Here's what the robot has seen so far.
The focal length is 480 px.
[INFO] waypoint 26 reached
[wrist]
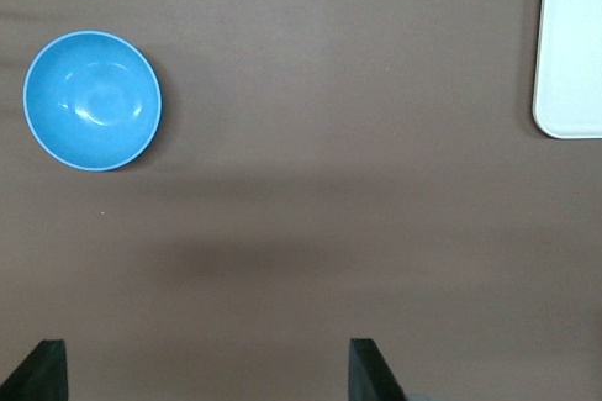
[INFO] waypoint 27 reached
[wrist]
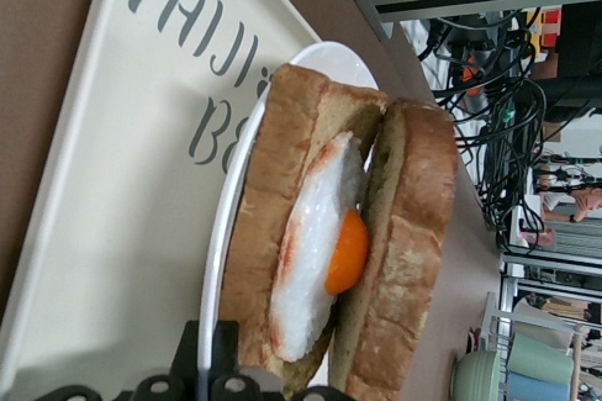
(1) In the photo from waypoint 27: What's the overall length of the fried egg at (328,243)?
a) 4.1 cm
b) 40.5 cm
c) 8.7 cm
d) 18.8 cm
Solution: c
